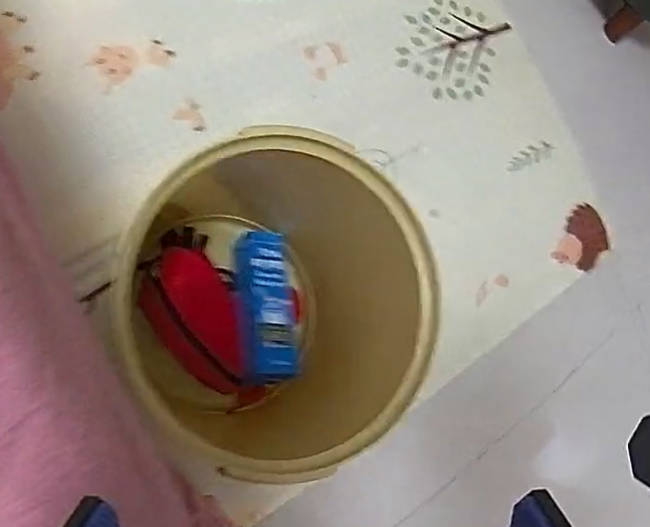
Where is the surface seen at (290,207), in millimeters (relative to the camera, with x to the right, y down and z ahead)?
(-38, -62, 669)

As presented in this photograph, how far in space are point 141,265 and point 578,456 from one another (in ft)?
2.613

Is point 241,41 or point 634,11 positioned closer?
point 241,41

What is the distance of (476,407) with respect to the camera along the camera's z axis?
2.928 feet

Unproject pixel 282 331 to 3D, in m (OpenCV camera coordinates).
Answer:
(-0.049, 0.078, 0.696)

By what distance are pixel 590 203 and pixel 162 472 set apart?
37.49 inches

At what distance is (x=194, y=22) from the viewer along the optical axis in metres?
0.764

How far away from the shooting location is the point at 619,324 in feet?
3.415

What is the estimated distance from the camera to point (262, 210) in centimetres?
70.7

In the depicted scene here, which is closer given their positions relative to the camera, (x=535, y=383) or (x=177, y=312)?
(x=177, y=312)

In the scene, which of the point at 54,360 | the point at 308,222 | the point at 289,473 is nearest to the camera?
the point at 54,360

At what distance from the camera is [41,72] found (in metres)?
0.676

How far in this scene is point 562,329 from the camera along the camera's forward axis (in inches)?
38.49

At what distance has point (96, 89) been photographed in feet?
2.309

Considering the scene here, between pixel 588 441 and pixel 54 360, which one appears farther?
pixel 588 441

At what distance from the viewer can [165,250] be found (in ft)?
2.270

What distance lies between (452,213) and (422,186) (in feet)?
0.204

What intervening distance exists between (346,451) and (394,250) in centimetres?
19.3

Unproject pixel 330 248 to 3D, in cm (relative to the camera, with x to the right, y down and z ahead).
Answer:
(0.7, -1.8, 69.1)

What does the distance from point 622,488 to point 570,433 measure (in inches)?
8.30

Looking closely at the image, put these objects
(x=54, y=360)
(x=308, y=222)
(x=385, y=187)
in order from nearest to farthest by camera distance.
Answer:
(x=54, y=360) < (x=385, y=187) < (x=308, y=222)

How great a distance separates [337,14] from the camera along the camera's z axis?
852mm

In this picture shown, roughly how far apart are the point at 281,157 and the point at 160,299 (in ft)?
0.802
